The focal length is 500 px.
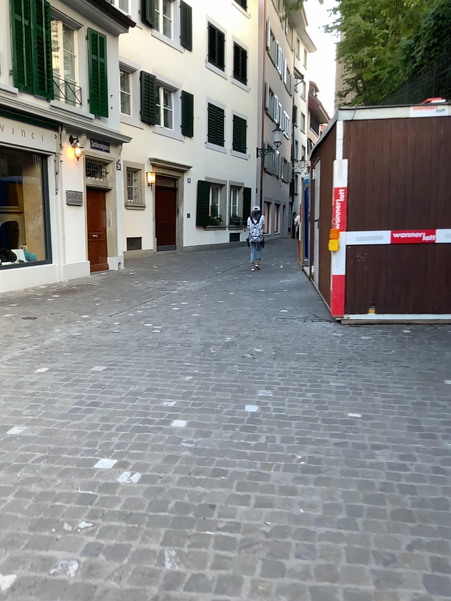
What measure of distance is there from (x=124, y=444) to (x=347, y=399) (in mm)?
1538

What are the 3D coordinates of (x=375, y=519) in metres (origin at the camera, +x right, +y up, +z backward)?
(0.63, -0.94, -2.09)

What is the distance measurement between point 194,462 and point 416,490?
1.08 meters

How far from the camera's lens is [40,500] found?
2.29 metres

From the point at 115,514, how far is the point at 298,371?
224 centimetres

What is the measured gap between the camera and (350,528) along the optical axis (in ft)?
6.66

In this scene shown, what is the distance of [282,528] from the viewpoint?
2037 millimetres

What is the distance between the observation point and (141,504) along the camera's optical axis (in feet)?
7.32

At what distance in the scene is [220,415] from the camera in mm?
3229

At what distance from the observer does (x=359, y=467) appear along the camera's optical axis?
8.26 ft

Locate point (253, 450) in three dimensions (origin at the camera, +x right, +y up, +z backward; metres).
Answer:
(0.16, -0.86, -2.73)

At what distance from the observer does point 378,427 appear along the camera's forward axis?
2973 millimetres

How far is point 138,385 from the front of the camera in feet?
12.7

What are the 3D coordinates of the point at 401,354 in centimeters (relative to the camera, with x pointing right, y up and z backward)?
(159, -55, -450)

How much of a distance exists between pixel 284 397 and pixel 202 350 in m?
1.46

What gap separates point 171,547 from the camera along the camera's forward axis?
6.34 feet

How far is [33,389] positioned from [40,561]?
208cm
